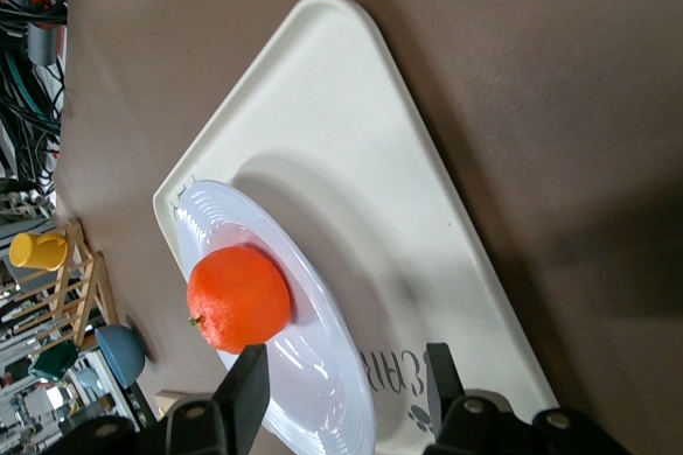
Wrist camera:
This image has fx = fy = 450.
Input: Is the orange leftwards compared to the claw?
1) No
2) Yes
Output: 2
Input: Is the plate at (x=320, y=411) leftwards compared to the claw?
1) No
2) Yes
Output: 2
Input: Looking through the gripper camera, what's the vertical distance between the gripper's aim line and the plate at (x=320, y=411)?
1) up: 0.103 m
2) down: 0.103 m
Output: 2
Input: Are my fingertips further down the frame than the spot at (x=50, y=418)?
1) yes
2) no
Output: 2
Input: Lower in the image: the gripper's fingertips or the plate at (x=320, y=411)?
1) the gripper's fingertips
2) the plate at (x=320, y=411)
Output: 2
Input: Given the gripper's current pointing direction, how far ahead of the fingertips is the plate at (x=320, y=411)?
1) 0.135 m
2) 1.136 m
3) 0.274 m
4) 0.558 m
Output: 1
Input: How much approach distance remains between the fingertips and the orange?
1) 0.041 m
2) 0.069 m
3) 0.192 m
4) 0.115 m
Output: 4
